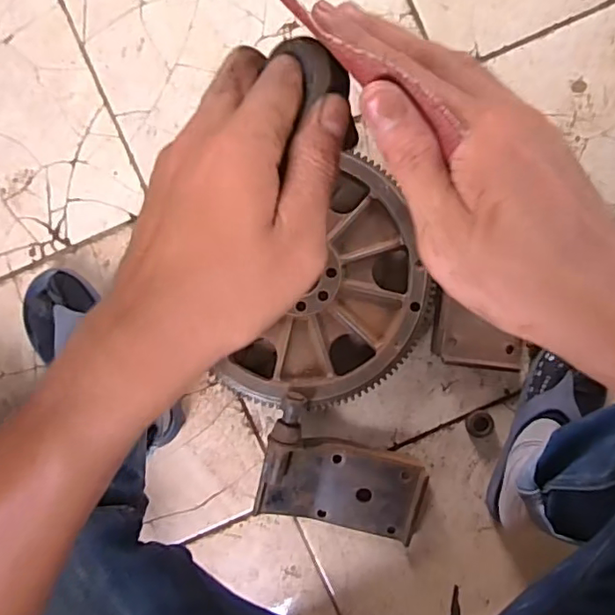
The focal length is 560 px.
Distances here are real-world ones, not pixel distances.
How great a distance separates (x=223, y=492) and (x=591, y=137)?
2.145ft

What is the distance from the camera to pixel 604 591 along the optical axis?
339 mm

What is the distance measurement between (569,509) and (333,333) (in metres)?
0.328

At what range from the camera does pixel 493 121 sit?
0.190m

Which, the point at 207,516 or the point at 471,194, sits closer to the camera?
the point at 471,194

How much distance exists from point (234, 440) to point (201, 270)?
1.801 feet

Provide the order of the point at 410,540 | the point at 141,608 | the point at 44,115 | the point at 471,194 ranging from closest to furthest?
the point at 471,194
the point at 141,608
the point at 410,540
the point at 44,115

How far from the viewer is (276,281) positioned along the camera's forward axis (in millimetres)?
208

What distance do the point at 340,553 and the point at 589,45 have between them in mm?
726

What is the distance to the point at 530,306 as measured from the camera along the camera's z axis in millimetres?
199

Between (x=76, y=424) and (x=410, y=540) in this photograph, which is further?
(x=410, y=540)

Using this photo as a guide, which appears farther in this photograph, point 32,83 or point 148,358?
point 32,83

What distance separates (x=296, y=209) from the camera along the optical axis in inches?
8.18

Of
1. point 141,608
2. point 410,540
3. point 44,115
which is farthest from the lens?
point 44,115

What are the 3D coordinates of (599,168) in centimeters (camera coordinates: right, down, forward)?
(37.3, -17.6, 70.4)

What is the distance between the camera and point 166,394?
211 millimetres

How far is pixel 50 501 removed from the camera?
203 mm

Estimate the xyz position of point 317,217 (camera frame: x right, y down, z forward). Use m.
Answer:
(0.004, -0.032, 0.211)

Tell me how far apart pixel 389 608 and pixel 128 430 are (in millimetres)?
606

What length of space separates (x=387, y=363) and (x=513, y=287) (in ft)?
1.557

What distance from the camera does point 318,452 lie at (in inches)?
26.63

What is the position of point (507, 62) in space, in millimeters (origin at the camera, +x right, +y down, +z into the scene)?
(257, -311, 729)

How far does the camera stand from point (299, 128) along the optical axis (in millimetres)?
217
